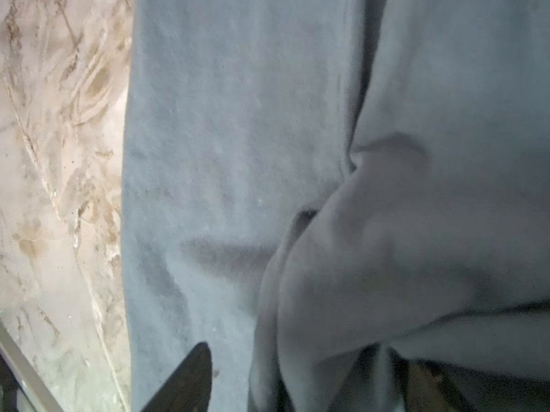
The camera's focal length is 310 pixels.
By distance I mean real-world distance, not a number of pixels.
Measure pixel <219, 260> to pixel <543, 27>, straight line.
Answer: About 12.3 cm apart.
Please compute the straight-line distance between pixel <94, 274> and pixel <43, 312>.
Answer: ~9.4 cm
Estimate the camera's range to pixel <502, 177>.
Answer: That's 7.0 cm.
